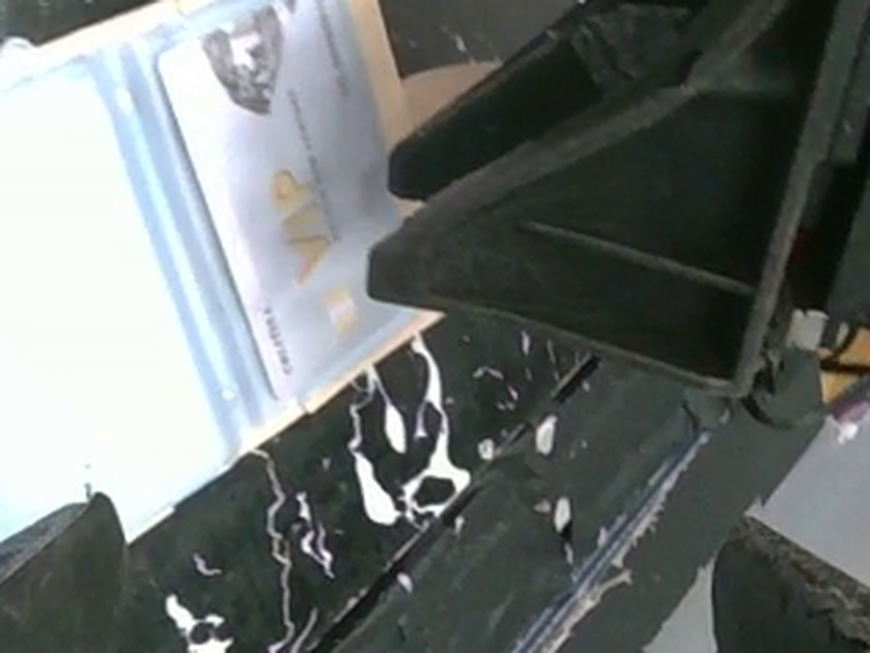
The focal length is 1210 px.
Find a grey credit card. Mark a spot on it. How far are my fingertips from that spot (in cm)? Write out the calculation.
Where the fingertips would meet: at (407, 516), depth ≈ 14.9 cm
Grey credit card: at (262, 76), depth ≈ 27.2 cm
Ahead = object depth - fingertip depth = 27.2 - 14.9 = 12.3 cm
Right of the fingertips ≈ -3.5 cm
Down from the fingertips ≈ -8.5 cm
Straight-line distance = sqrt(ahead^2 + right^2 + down^2) = sqrt(12.3^2 + (-3.5)^2 + (-8.5)^2) = 15.4 cm
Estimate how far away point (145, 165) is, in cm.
25.4
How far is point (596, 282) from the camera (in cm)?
24.8
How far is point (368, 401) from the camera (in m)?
0.324
